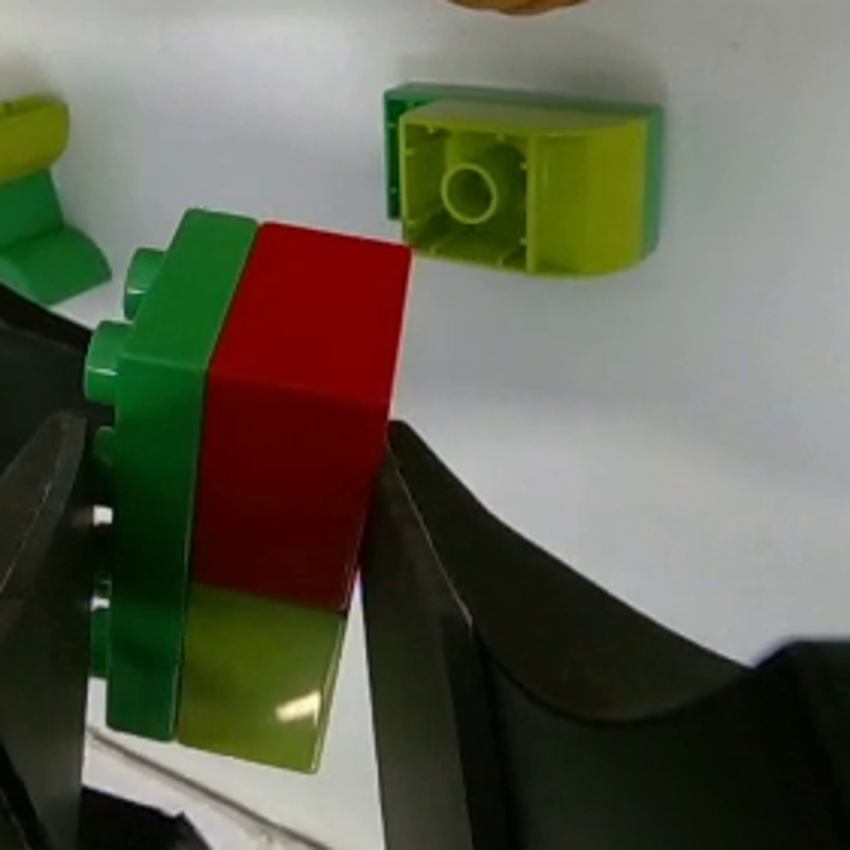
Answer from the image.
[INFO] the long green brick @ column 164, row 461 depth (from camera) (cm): 12.9
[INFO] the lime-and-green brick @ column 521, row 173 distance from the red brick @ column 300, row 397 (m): 0.140
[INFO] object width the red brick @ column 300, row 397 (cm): 1.8
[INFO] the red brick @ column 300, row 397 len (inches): 1.7
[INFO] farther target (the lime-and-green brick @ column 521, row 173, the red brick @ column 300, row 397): lime-and-green brick
